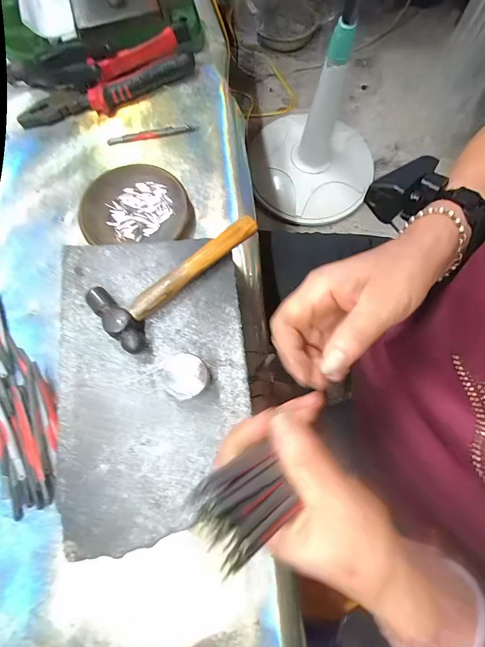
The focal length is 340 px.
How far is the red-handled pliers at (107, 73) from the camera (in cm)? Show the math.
Edge pixels: (17, 118), (195, 68)
Actual span across the line of sight ≈ 22.1 cm
Span in the image = √((195 - 17)² + (118 - 68)²) = 185 px
Distance = focal length · actual span / span in the image = 340 · 22.1 / 185 = 40.6 cm
